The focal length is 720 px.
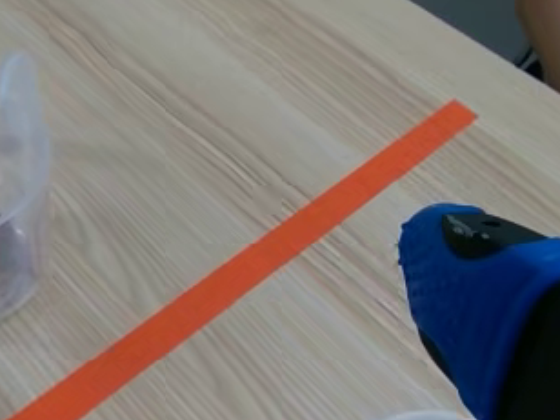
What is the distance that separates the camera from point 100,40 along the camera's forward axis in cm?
46.4

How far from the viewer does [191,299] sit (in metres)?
0.358

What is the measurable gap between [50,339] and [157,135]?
0.145 meters

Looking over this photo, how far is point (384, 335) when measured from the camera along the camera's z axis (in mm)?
365

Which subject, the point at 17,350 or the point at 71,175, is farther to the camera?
the point at 71,175

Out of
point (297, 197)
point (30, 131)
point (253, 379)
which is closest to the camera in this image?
point (30, 131)

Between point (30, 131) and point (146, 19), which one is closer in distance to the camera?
point (30, 131)

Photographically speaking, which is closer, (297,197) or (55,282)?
(55,282)

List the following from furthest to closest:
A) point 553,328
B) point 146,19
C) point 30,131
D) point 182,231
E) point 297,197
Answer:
point 146,19, point 297,197, point 182,231, point 30,131, point 553,328

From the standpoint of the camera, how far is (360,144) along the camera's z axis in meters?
0.443

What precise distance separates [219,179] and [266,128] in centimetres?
5.2

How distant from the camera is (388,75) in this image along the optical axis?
0.488 meters

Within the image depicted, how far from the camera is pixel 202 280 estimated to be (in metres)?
0.366

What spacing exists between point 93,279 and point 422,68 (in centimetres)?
27.1

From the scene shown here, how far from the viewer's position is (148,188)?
1.299 ft

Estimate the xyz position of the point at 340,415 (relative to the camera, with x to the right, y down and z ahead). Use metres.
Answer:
(0.027, 0.095, 0.335)

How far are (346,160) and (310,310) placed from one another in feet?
0.351

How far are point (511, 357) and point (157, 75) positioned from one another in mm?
387

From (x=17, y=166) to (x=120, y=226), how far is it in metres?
0.064

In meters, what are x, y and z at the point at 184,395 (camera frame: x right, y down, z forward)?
(-0.044, 0.086, 0.327)

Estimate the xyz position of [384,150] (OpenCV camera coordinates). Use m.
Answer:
(0.062, -0.036, 0.444)

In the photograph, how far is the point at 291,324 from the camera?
36.0 cm

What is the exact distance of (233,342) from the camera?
0.347 meters
